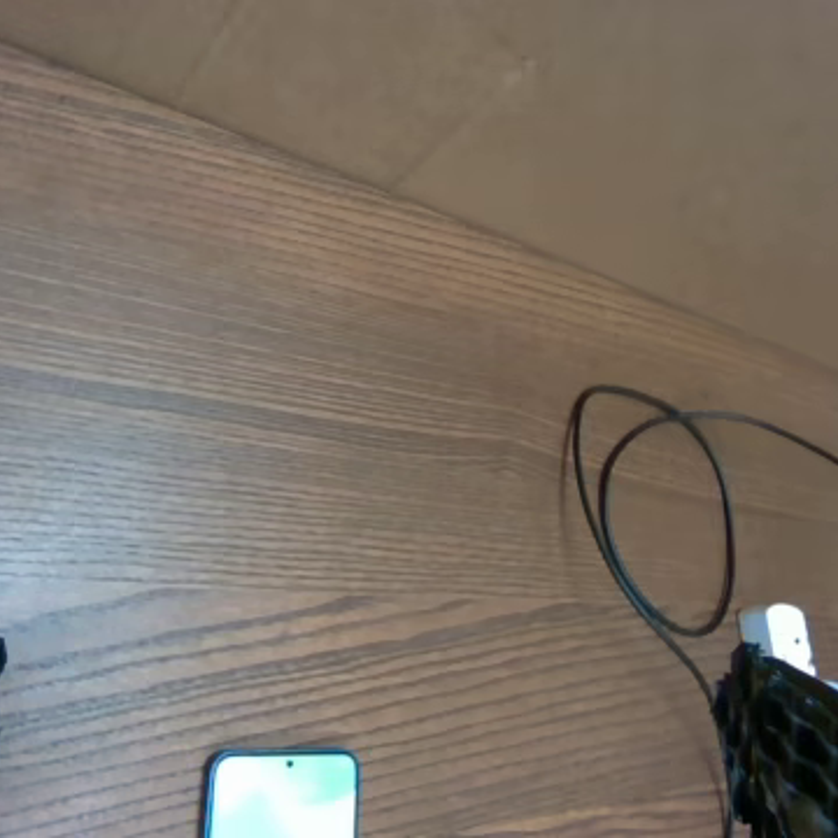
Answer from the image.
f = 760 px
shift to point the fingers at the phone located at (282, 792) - 4.1 centimeters left, then 22.5 centimeters down
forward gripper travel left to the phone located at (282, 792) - 15.8 centimeters
